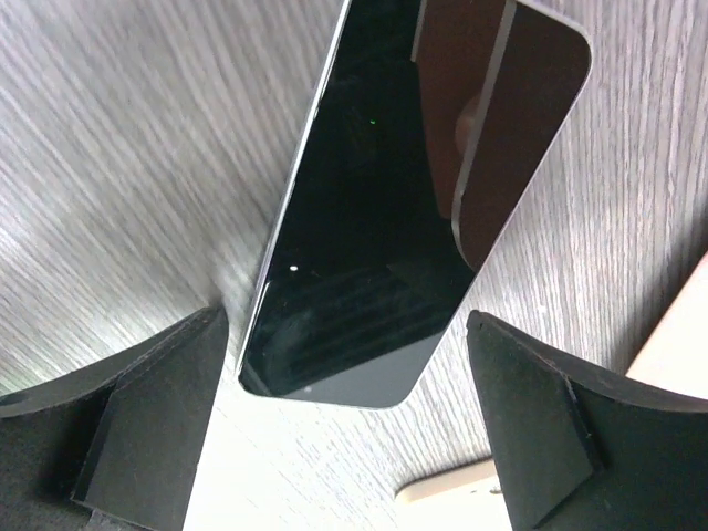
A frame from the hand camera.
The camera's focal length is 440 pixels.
* **closer one (the spot at pixel (190,323), the spot at pixel (646,191)):** The spot at pixel (190,323).
* **closer one (the black phone located at (376,221), the spot at pixel (451,374)):** The black phone located at (376,221).
* **depth reading for the spot at pixel (632,118):** 14 cm.
* **the spot at pixel (190,323) / the black phone located at (376,221) distance:** 6 cm.
* **estimated depth of the spot at pixel (309,254):** 14 cm.
* **viewer distance to the spot at pixel (433,112):** 12 cm.
* **the spot at pixel (41,225) distance to camera:** 12 cm.
